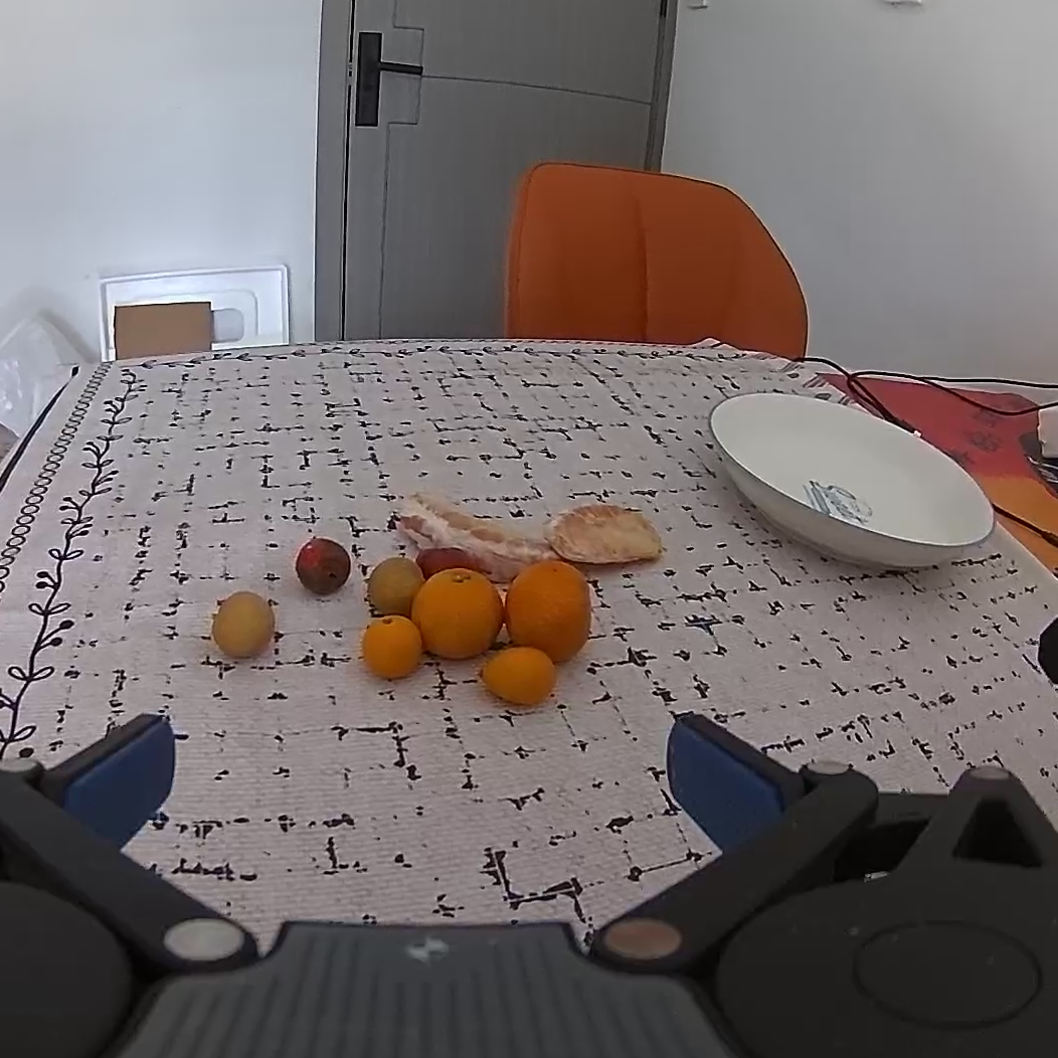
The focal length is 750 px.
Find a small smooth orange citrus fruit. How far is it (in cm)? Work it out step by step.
Pixel: (390, 646)
Opposite edges: (392, 615), (392, 679)
Apparent size = 679 - 615 = 64 px
True size ≈ 2.6 cm
Depth = focal length * true size / apparent size = 750 * 2.6 / 64 = 30.5 cm
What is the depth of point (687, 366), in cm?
65.7
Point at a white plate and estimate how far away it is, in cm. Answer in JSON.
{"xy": [865, 492], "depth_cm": 46.1}
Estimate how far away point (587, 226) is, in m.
0.89
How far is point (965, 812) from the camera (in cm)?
7.0
